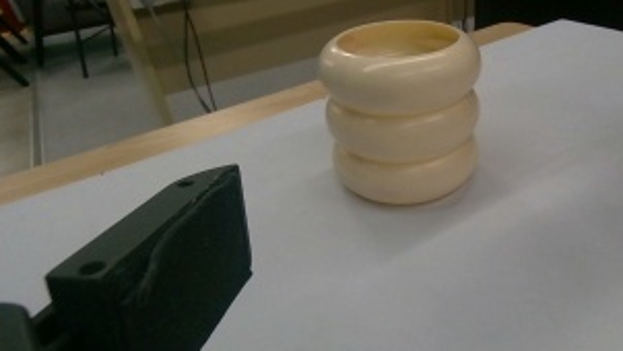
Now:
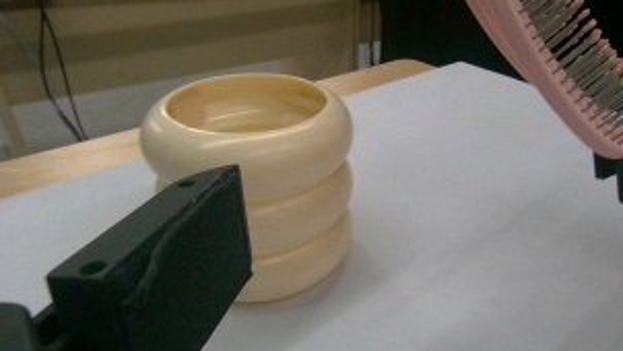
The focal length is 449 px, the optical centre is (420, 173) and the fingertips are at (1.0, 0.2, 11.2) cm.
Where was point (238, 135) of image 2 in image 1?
[392, 59]
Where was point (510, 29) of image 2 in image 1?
out of view
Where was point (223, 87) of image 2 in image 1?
[370, 34]
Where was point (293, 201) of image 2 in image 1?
[431, 117]
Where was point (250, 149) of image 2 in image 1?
[400, 71]
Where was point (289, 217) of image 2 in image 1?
[428, 132]
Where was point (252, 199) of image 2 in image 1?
[398, 112]
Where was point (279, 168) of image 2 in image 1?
[421, 87]
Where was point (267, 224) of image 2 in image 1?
[409, 136]
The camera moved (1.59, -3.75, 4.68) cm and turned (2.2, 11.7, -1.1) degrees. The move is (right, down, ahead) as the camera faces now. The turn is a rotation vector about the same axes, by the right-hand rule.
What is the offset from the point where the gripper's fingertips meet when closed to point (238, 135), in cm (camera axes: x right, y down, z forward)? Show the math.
Match in image 1: (392, 59)
Lens distortion: small
With the camera's turn undone = (392, 59) rotated by (-2.2, -11.7, 1.1) degrees = (300, 72)
Parallax in y = 72 - 135 = -63 px
Pixels from centre = 72 - 173 = -101 px
Depth = (focal length × move down - pixels from centre × move ahead) / parallax = (449 × (-3.75) - (-101) × 4.68) / (-63) = (-1683.75 - (-472.68)) / (-63) = -1211.07 / (-63) = 19.2 cm
Right of the camera = (x - centre x) × depth / focal length = (238 - 420) × 19.2 / 449 = -7.8 cm
Down from the camera = (y - centre y) × depth / focal length = (135 - 173) × 19.2 / 449 = -1.6 cm
Offset = (right, down, depth) - fingertips = (-7.8, -1.6, 19.2) - (1.0, 0.2, 11.2) = (-8.8, -1.8, 8.0) cm
Is that point where the fingertips would close? no
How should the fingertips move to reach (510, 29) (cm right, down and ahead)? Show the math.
Match in image 1: out of view, so can't triangulate
Estimated depth ≈ 15.6 cm
Right of the camera = (x - centre x) × depth / focal length = (510 - 420) × 15.6 / 449 = 3.1 cm
Down from the camera = (y - centre y) × depth / focal length = (29 - 173) × 15.6 / 449 = -5.0 cm
Offset = (right, down, depth) - fingertips = (3.1, -5.0, 15.6) - (1.0, 0.2, 11.2) = (2.1, -5.2, 4.4) cm
Is that point where the fingertips would close? no
